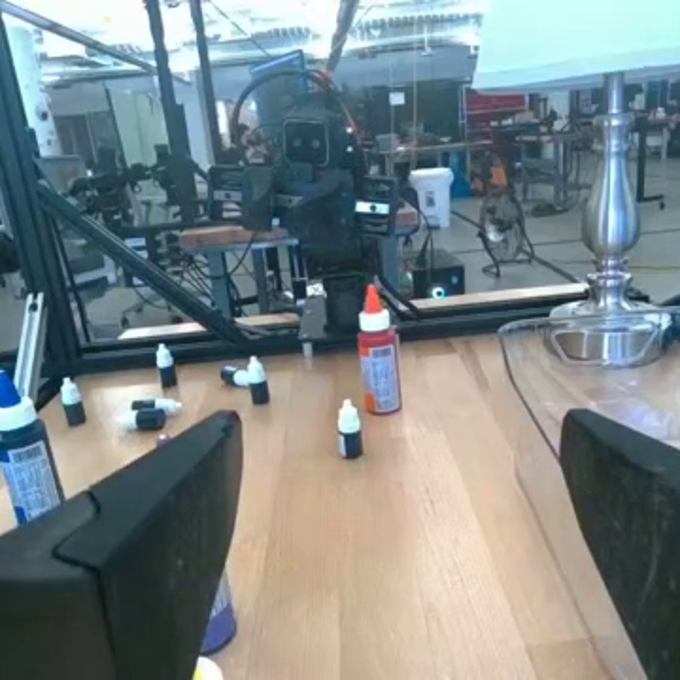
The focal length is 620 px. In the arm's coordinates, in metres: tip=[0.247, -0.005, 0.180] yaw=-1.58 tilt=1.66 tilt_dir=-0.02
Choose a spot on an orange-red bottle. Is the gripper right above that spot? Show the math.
Orange-red bottle: pixel (380, 337)
Where the gripper would land: below the picture
Error right in the picture ≈ 0.004 m
Error up in the picture ≈ 0.426 m
Picture right, in the arm's axes = (cos(yaw), sin(yaw)) = (cos(-1.58), sin(-1.58)) = (-0.009, -1.000)
Picture up, in the arm's axes = (-sin(yaw), cos(yaw)) = (1.000, -0.009)
Move = error right × picture right + error up × picture up = 0.004 × (-0.009, -1.000) + 0.426 × (1.000, -0.009) = (0.426, -0.008) m
Target = tip + move = (0.247, -0.005) + (0.426, -0.008) = (0.673, -0.013) m
Length of the move = √(0.426² + (-0.008)²) = 0.426 m
Lined up (within 0.02 m)? 0.426 ≥ 0.02, so no
